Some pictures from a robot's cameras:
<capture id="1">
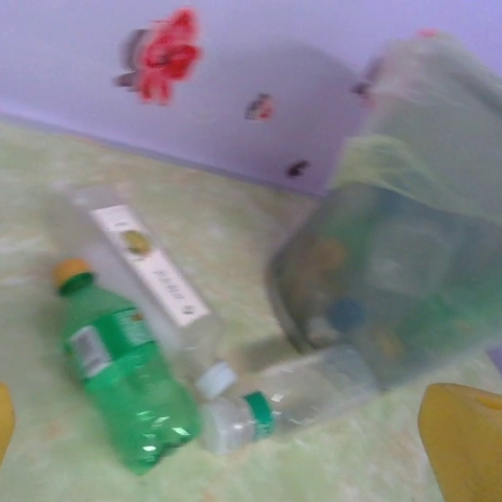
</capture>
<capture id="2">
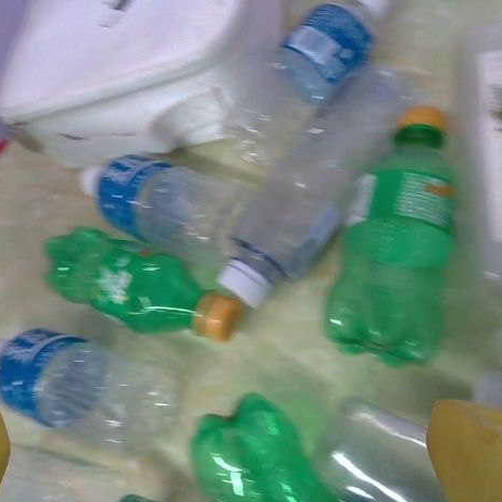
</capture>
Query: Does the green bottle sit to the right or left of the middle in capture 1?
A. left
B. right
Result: A.
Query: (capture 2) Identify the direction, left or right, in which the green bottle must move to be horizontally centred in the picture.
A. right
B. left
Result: A.
